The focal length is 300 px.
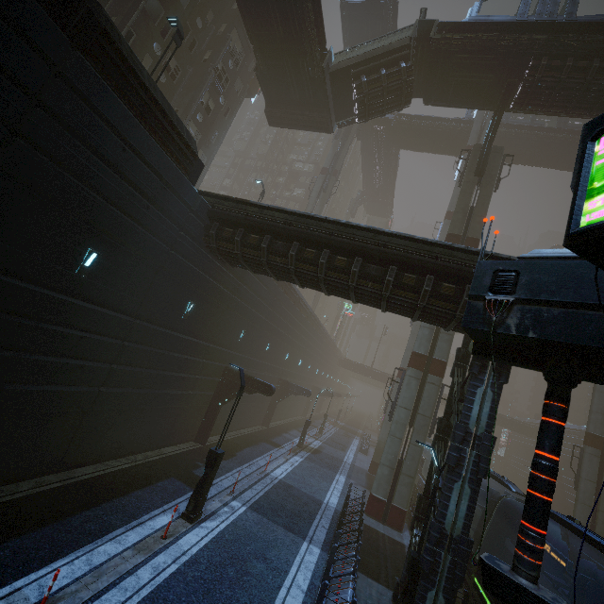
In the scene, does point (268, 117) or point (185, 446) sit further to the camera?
point (268, 117)

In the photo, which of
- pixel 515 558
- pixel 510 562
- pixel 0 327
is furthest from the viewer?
pixel 510 562

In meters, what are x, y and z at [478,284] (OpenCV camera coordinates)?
(2.98, -0.30, 5.11)

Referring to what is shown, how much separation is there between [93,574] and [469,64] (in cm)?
3081

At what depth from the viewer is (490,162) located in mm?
22609

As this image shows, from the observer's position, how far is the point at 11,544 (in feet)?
24.4

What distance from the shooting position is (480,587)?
11.1 m

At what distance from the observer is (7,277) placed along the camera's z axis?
782 centimetres

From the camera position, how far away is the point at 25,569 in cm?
695

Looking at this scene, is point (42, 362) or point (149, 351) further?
point (149, 351)

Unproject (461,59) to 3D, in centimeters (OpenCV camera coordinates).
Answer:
(1065, -1622, 2023)

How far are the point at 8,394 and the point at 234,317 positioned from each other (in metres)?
11.7

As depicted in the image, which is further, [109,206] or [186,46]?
[186,46]

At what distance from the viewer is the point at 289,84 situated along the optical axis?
23281 mm

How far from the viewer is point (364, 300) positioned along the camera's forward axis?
1320 centimetres

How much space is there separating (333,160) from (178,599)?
39605mm

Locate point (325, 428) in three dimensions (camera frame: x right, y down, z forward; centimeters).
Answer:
(329, 1807, 4300)

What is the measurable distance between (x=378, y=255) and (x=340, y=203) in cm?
5861

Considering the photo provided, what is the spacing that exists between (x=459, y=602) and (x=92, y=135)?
23.9m

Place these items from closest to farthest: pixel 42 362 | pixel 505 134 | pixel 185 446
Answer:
pixel 42 362 → pixel 185 446 → pixel 505 134

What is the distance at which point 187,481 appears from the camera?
44.9 ft

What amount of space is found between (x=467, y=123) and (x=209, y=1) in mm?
31320

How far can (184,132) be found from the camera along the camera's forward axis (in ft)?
40.6
